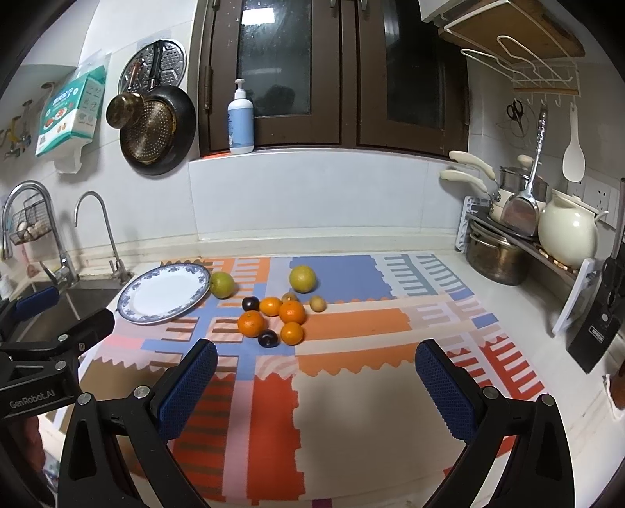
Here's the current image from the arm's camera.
### How far back from the lens is the yellow-green fruit at pixel (302,278) in inches? Just the number.
16.7

### How far back from the lens is the blue-rimmed white plate at pixel (164,293) in inches? Just the number.
16.7

### How far back from the lens is the green apple at pixel (223,284) in inches? Just the number.
15.9

### How far back from the lens is pixel (350,372) in inches? Just the number.
11.2

### How far back from the lens is pixel (498,146) in inches? Just the number.
19.3

### How far back from the lens is pixel (160,229) in inches? Just the number.
21.2

